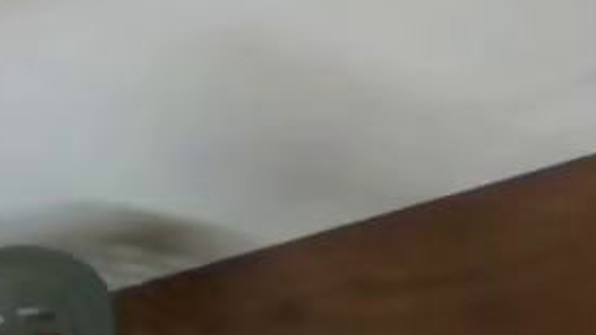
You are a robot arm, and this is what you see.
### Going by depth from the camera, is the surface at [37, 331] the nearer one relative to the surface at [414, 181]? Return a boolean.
true

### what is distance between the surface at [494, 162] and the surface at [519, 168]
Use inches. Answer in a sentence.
In the real scene, the surface at [494, 162] and the surface at [519, 168] are separated by 1.6 inches, point to point.

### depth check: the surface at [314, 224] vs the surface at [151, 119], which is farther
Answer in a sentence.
Comparing how far the surface at [314, 224] and the surface at [151, 119] are from the camera, the farther is the surface at [314, 224].

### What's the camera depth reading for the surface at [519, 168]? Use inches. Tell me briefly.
The surface at [519, 168] sits 30.7 inches from the camera.

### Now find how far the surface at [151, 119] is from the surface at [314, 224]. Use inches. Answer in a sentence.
Measured in 3D, the distance from the surface at [314, 224] to the surface at [151, 119] is 9.5 inches.

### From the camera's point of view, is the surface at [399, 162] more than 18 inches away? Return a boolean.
true

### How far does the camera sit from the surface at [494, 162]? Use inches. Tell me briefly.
The depth at the surface at [494, 162] is 30.0 inches.

